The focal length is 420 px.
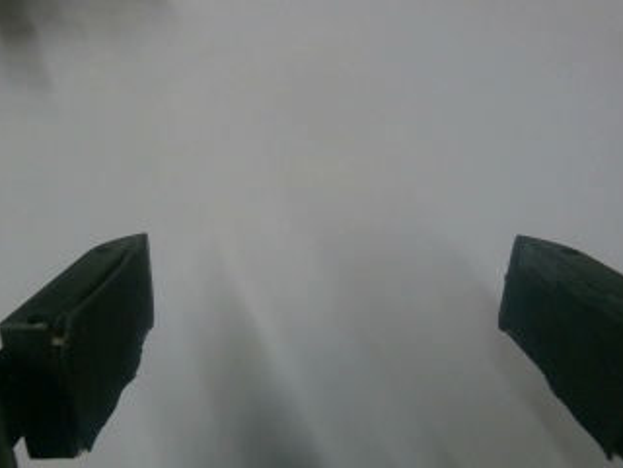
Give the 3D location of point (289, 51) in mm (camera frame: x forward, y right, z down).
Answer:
(245, -13, -106)

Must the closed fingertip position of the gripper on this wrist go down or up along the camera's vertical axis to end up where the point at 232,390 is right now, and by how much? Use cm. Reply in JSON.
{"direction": "down", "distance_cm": 4.2}

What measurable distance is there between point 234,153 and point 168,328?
0.088m

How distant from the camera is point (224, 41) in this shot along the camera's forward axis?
25.4 centimetres

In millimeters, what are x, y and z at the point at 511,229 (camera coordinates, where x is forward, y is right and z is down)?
(166, 76, -2)

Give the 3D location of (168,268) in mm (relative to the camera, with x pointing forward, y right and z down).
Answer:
(157, -54, 13)

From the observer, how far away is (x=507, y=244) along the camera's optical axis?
0.162 metres

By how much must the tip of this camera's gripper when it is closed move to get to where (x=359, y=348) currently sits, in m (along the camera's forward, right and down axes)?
(0.026, 0.014, 0.030)

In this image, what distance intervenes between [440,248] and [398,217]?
0.021 m

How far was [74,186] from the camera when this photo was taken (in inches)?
7.22

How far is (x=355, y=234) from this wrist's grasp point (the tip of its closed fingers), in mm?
55

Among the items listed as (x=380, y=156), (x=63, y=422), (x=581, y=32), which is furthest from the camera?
(x=581, y=32)

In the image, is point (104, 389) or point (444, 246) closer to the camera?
point (104, 389)

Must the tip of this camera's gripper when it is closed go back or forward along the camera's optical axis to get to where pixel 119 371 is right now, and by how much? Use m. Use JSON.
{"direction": "back", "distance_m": 0.037}

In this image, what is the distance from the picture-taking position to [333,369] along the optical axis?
0.440ft

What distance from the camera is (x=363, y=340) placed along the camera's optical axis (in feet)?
0.459

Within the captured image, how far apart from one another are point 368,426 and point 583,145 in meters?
0.156

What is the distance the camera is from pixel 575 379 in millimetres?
76

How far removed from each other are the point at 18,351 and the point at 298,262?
0.352 feet

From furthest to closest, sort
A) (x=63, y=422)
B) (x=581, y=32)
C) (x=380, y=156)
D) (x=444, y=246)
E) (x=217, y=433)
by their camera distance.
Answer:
1. (x=581, y=32)
2. (x=380, y=156)
3. (x=444, y=246)
4. (x=217, y=433)
5. (x=63, y=422)

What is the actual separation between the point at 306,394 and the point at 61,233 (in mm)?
120

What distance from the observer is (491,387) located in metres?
0.131

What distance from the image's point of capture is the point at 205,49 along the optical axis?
0.817 feet

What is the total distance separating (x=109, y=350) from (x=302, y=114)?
163mm

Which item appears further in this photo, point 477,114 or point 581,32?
point 581,32

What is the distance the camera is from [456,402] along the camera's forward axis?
0.128 m

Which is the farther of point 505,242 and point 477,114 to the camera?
point 477,114
